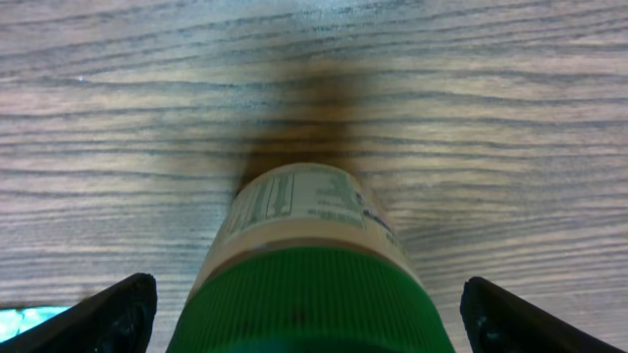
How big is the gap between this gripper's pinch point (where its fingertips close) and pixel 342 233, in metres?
0.030

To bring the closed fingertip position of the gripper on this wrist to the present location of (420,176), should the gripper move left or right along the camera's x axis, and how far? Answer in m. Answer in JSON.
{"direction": "right", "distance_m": 0.045}

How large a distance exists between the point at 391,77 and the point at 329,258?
0.077 metres

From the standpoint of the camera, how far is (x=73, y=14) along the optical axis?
10.6 centimetres

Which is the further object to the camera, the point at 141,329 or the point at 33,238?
the point at 33,238

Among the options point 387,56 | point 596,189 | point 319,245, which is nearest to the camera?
point 319,245

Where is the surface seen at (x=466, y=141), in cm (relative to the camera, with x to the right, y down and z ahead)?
(6.1, -1.3, 12.5)

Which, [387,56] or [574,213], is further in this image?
[574,213]

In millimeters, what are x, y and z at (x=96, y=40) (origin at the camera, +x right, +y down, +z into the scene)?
(-74, -47, 109)

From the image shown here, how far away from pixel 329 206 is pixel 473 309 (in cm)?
5.0

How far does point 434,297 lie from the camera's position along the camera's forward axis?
15.2 centimetres

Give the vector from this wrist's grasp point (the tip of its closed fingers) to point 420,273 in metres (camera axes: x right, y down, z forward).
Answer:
(0.051, 0.011, 0.052)

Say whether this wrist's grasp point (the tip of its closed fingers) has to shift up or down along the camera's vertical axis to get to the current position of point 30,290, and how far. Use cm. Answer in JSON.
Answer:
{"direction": "down", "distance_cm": 1.8}

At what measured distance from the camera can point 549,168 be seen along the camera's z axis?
130 millimetres

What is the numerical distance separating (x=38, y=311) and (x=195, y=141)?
0.379 feet

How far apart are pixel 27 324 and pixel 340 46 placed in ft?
0.619

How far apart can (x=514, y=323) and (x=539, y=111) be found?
0.287 ft

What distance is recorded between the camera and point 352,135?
123 mm

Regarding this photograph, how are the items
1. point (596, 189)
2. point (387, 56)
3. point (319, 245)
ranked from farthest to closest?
point (596, 189) → point (387, 56) → point (319, 245)

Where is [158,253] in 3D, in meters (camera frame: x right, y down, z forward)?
(-0.067, 0.035, 0.140)

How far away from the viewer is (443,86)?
0.117 metres

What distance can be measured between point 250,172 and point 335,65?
0.171ft

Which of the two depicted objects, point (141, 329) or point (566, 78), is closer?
point (141, 329)

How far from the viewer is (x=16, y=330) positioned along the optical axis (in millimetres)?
151

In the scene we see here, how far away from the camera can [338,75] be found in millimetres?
115

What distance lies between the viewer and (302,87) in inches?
4.59

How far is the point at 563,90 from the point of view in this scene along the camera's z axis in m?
0.119
